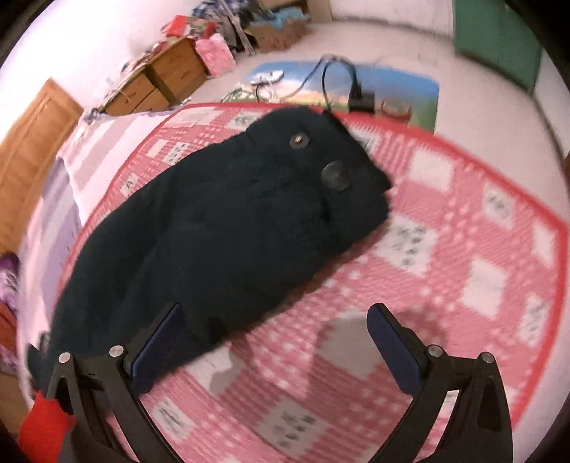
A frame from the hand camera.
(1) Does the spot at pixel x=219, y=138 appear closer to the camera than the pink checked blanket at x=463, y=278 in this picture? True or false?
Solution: False
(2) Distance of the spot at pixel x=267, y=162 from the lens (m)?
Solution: 0.145 meters
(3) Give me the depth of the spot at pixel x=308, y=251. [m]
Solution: 0.131 meters
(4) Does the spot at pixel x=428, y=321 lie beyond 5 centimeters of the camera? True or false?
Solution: True
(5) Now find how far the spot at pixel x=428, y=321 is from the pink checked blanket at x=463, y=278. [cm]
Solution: 4.3 centimeters
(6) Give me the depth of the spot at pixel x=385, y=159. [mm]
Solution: 170 millimeters
